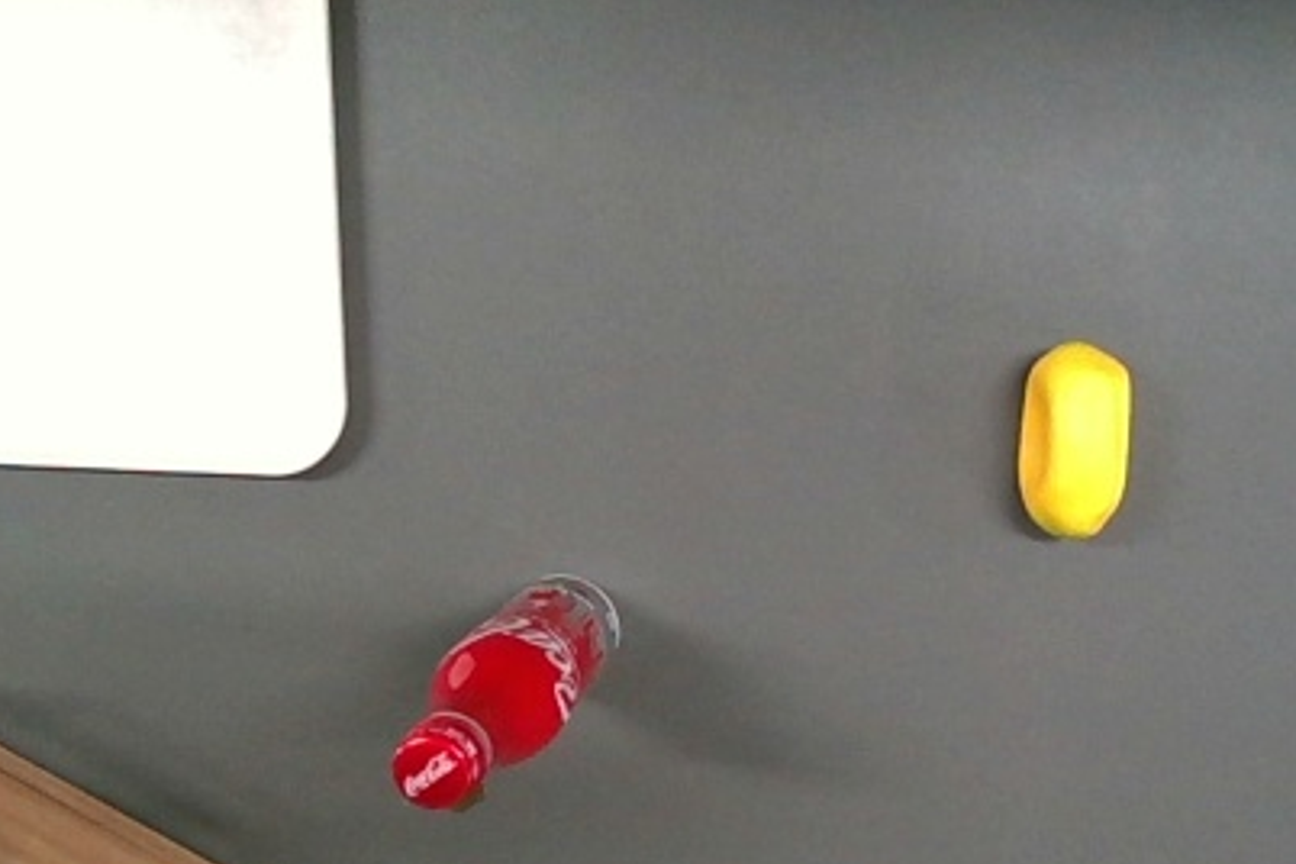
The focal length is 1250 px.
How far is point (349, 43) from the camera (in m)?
0.53
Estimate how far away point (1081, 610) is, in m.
0.58
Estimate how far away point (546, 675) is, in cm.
47.6
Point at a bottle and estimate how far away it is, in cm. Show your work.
Position in the image: (510, 681)
Opposite edges: (456, 646), (549, 739)
Size in pixels = √((549 − 456)² + (739 − 646)²) = 132 px
Physical size ≈ 5.1 cm
Depth = focal length × physical size ÷ size in pixels = 1250 × 5.1 ÷ 132 = 48.3 cm
